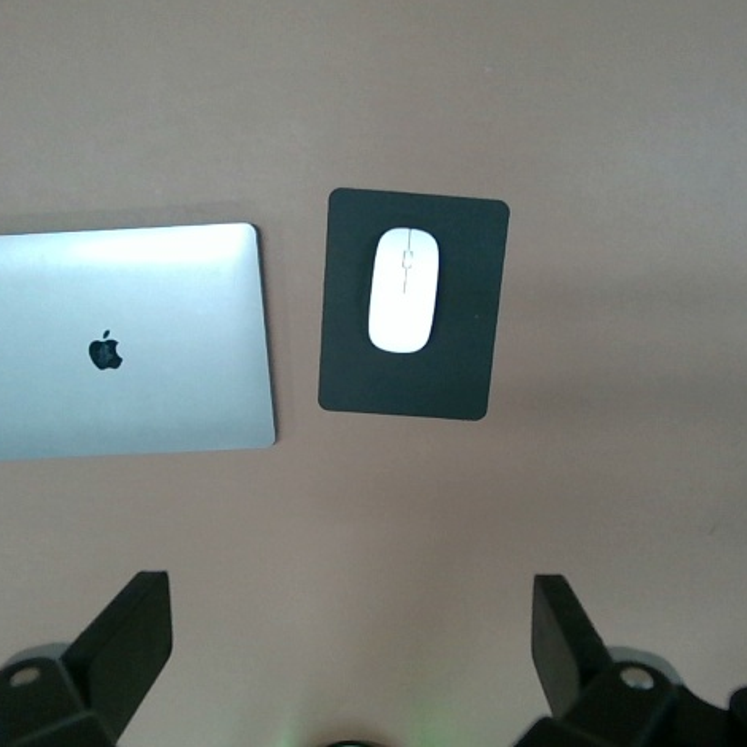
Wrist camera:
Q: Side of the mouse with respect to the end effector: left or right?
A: right
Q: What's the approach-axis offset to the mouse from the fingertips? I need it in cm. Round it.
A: roughly 40 centimeters
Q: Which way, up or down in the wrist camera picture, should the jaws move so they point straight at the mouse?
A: up
